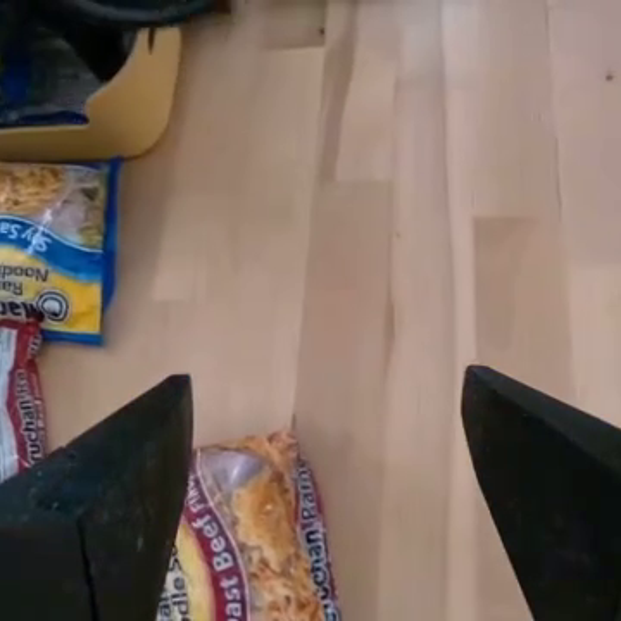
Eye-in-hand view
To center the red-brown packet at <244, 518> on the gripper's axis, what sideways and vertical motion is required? 22 millimeters to the left, 127 millimeters down
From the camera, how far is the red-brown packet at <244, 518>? 262 millimeters
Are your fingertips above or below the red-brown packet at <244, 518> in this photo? above
